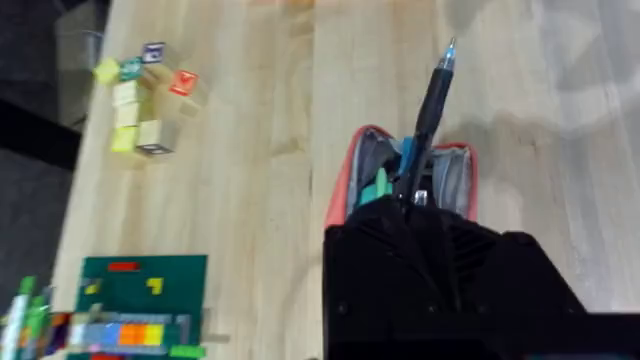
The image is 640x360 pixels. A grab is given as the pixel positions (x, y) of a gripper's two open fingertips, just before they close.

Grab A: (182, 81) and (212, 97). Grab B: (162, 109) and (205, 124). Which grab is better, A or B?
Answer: A

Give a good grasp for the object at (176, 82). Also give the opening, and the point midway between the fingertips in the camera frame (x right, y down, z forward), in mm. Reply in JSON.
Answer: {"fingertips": [[178, 107], [211, 78]], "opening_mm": 53, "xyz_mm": [-148, -110, 442]}

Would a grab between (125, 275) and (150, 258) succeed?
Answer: No

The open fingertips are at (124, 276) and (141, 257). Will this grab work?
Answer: No

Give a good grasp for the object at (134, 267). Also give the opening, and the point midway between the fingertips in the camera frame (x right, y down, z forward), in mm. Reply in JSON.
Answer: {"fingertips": [[128, 283], [129, 254]], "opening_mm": 32, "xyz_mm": [-209, 94, 404]}

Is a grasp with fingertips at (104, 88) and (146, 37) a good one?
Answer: No

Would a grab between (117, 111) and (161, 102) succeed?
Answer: Yes

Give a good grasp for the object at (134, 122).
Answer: [[113, 113], [164, 98]]

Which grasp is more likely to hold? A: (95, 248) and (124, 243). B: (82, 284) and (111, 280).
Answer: B

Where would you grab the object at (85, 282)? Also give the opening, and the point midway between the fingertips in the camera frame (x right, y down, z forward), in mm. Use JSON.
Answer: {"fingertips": [[79, 287], [115, 280]], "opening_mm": 50, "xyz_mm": [-246, 112, 407]}

